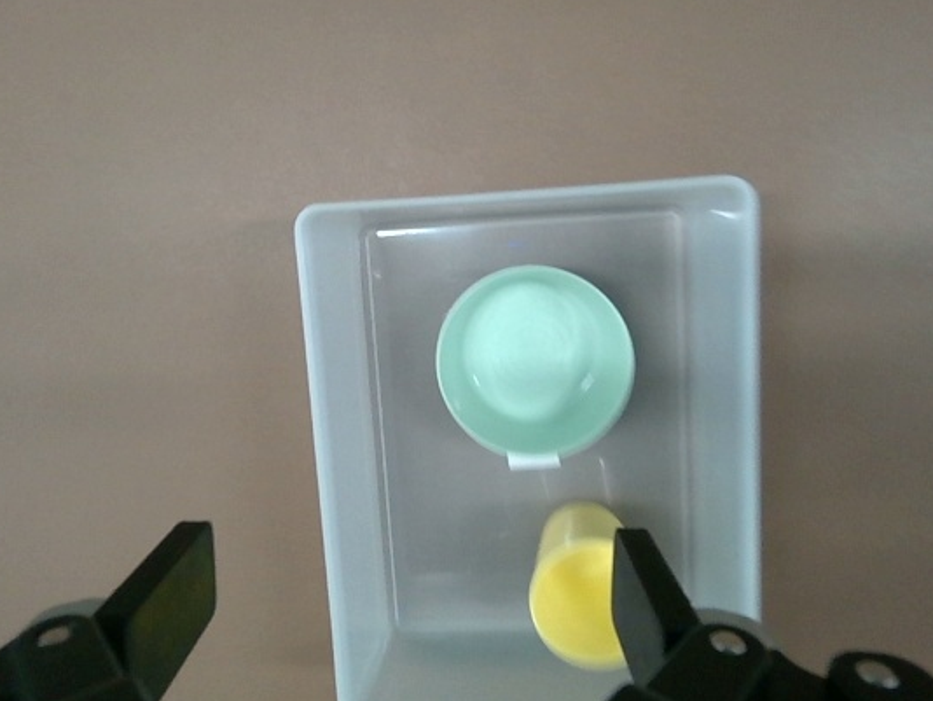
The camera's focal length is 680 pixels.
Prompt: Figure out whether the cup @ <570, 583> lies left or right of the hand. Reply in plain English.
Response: Easy: right.

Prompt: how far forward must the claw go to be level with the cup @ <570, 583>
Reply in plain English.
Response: I'd say 23.1 cm.

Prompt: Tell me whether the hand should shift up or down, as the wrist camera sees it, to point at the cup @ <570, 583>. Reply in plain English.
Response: The gripper should go down.

